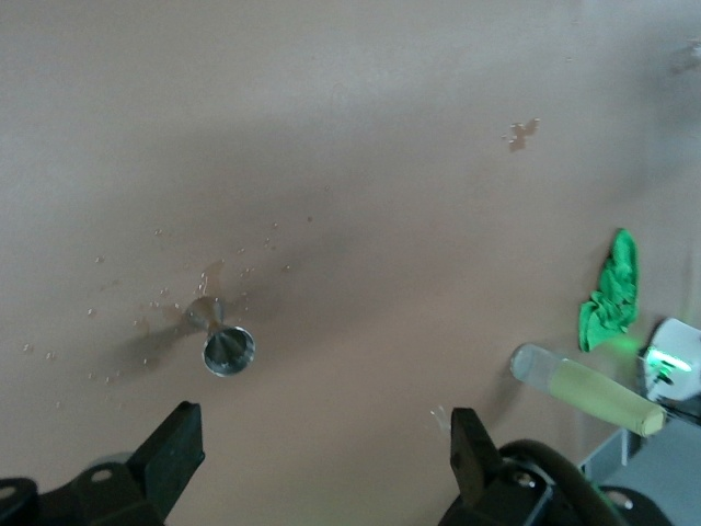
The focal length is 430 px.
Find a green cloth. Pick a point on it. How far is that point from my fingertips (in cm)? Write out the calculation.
Where the fingertips would meet: at (327, 428), depth ≈ 16.4 cm
Green cloth: at (607, 315), depth ≈ 88.3 cm
Ahead = object depth - fingertip depth = 88.3 - 16.4 = 71.9 cm
Right of the fingertips ≈ 54.2 cm
Down from the fingertips ≈ 3.7 cm
Straight-line distance = √(ahead² + right² + down²) = √(71.9² + 54.2² + 3.7²) = 90.1 cm
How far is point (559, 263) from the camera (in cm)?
79.7
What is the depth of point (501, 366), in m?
0.774
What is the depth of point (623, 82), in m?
0.782
